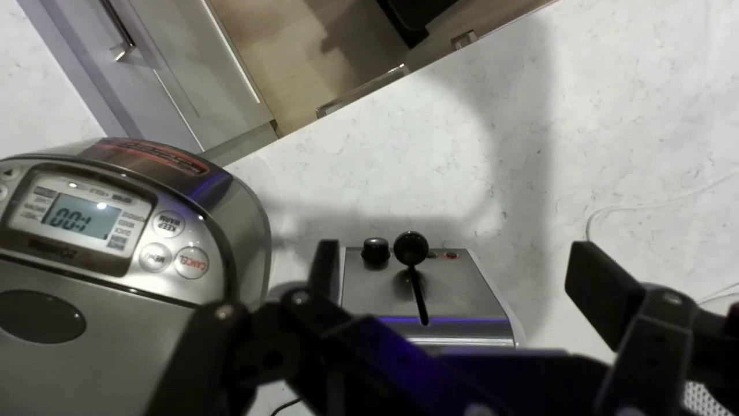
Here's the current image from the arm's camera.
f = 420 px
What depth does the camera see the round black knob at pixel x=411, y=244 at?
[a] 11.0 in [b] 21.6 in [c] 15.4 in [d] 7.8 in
[c]
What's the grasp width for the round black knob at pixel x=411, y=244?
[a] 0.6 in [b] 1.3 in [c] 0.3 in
[b]
